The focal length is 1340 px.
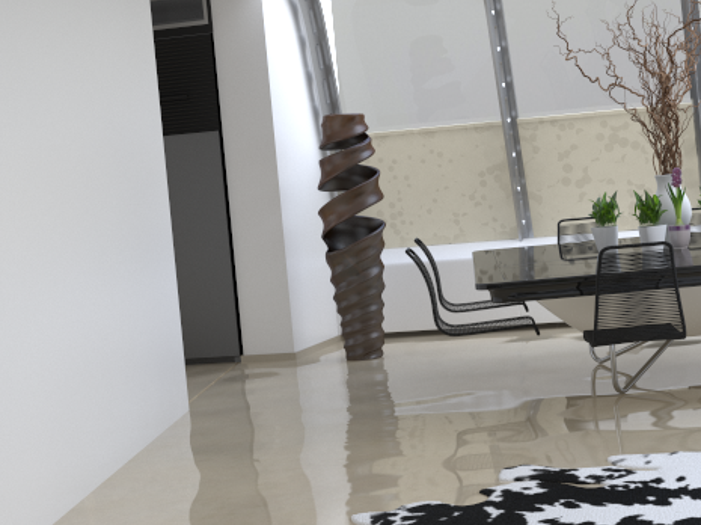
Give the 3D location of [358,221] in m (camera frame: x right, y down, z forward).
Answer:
(0.06, -0.32, 10.23)

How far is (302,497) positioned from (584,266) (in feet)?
6.99

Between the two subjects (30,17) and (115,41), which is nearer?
(30,17)

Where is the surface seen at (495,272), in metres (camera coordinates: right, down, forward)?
(0.77, 0.05, 7.12)

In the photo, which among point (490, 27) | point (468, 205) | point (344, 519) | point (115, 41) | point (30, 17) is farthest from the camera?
point (468, 205)

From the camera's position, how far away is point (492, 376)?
27.9 feet

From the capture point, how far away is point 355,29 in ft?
36.3

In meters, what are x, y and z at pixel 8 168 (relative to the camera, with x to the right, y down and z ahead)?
(-1.35, -0.38, 5.53)

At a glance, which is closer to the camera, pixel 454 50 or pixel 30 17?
pixel 30 17

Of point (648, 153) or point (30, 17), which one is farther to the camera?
point (648, 153)

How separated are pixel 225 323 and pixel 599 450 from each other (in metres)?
5.05

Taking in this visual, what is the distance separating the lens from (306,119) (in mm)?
10980

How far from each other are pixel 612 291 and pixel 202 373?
4.45 meters

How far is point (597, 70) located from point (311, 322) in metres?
3.06

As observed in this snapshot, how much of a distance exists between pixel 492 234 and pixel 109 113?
16.0 feet

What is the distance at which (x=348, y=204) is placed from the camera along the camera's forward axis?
32.2 ft

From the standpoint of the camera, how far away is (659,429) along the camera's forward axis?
629 centimetres

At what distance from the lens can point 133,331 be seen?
7.25m

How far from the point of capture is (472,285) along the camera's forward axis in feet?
35.8

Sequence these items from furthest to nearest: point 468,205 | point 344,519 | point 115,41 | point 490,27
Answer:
point 468,205 → point 490,27 → point 115,41 → point 344,519

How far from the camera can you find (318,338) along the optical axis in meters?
10.9

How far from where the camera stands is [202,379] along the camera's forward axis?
32.2 feet

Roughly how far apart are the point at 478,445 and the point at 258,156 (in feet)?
14.9
